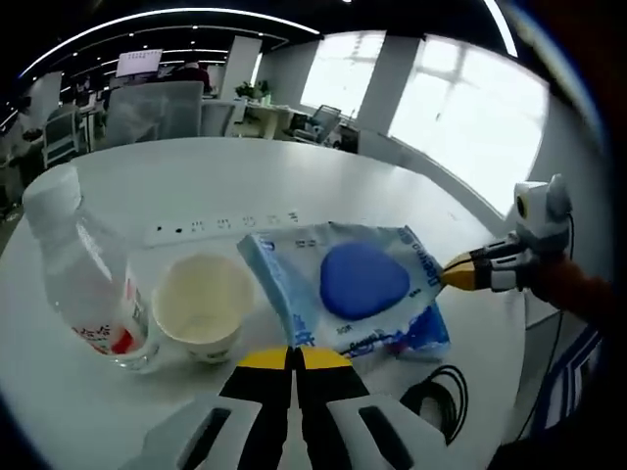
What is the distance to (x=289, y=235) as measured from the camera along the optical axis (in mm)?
158

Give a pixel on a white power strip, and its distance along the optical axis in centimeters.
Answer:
(226,226), 29.5 centimeters

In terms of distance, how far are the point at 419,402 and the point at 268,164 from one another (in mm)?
558

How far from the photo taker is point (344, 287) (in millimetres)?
155

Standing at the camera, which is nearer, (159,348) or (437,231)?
(159,348)

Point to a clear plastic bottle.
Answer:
(87, 295)

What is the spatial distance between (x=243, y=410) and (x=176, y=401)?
0.144 m

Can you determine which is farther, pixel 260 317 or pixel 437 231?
pixel 437 231

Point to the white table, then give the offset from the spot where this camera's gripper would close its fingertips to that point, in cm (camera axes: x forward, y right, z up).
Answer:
(323, 176), offset (38.5, 5.4, 23.1)

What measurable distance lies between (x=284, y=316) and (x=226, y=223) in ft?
0.710

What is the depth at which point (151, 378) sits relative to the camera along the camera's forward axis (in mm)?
124

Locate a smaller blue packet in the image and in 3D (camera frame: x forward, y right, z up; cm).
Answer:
(424, 335), at (21.6, 15.6, -11.3)

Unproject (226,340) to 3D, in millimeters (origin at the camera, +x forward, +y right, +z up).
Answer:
(117, -49, -59)

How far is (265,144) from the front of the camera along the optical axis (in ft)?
2.036

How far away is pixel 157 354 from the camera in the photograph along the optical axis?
143mm

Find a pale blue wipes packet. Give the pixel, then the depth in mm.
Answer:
(362,284), 163 mm

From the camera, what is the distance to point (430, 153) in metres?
1.829

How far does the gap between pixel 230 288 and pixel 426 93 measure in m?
2.715

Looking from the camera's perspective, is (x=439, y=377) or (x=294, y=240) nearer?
(x=294, y=240)

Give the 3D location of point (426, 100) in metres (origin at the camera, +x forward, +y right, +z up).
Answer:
(1.607, 1.408, 1.678)

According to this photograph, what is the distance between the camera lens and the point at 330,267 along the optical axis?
159 mm

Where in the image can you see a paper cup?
(202, 306)

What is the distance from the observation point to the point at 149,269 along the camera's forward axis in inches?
8.15
